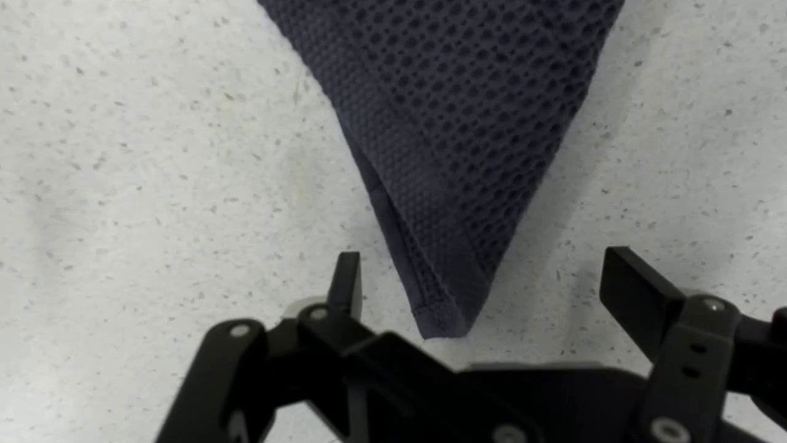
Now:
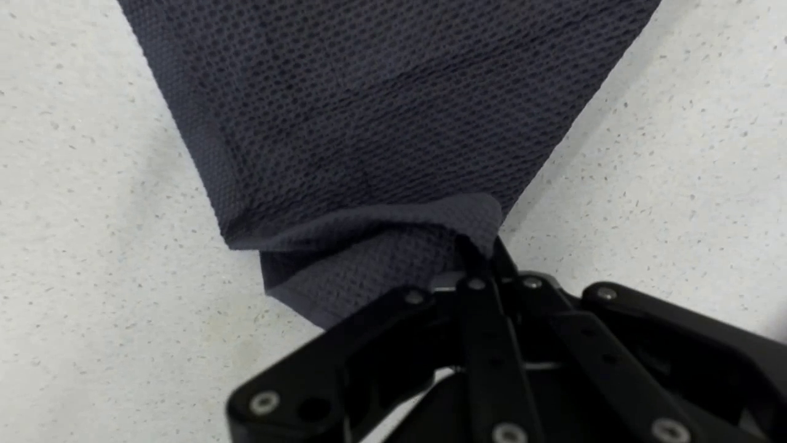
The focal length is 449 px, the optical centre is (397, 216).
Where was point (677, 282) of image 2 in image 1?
out of view
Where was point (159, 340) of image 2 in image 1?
[154, 181]
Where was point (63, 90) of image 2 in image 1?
out of view
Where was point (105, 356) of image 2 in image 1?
[86, 231]
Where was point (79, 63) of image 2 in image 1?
out of view
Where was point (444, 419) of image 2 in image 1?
on the gripper
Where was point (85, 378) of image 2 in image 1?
[76, 277]
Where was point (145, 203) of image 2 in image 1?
out of view
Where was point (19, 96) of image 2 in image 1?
out of view
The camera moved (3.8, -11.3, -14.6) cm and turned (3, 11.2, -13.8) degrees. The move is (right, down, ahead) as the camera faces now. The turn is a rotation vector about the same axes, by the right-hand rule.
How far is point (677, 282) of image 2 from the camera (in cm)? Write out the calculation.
Match in image 1: out of view, so can't triangulate
Estimated depth ≈ 31.3 cm
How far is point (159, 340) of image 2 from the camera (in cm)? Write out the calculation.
Match in image 1: (154, 181)
Lens distortion: small
Without the rotation = (154, 181) rotated by (-3, -11.2, 13.8) degrees = (44, 125)
Shift in y = 125 − 340 = -215 px
Pixels from centre = 125 − 216 = -91 px
Depth = (focal length × move down − pixels from centre × move ahead) ÷ shift = (449 × (-11.3) − (-91) × (-14.6)) ÷ (-215) = (-5073.7 − 1328.6) ÷ (-215) = -6402.3 ÷ (-215) = 29.8 cm
